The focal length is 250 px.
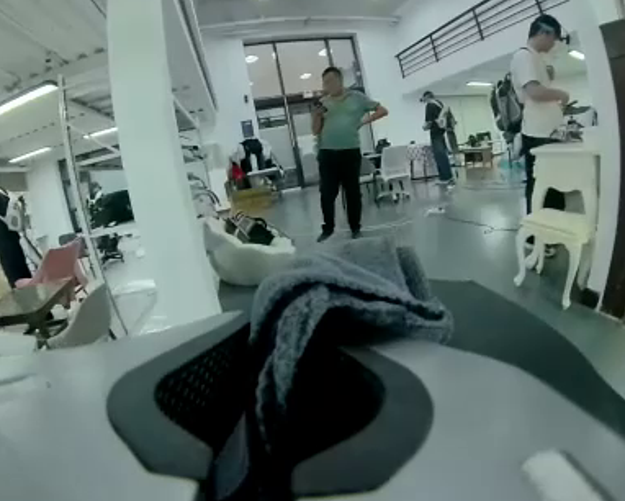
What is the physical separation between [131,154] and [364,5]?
7.895 metres

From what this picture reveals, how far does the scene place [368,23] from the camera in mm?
5443

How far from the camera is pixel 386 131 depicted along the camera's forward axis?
664.4 cm

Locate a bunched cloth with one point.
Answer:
[334, 288]

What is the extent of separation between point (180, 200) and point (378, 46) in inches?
311.88

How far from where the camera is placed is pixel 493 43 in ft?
11.503

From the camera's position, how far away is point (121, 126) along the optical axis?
0.810 m

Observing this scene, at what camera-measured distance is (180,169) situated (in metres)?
1.053

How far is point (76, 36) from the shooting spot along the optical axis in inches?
45.52

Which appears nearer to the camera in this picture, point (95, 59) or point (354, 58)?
point (95, 59)

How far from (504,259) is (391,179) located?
7.383 ft

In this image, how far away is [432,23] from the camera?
4513 mm

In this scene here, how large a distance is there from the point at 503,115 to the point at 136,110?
90.20 inches

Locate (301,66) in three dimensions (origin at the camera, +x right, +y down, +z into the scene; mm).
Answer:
(-181, -5159, 5763)

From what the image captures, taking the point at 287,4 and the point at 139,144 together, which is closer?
the point at 139,144

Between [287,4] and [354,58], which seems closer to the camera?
[287,4]

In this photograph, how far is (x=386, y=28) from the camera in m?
5.602

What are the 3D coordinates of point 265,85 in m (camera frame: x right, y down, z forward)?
(-1.203, -4.432, 5.656)
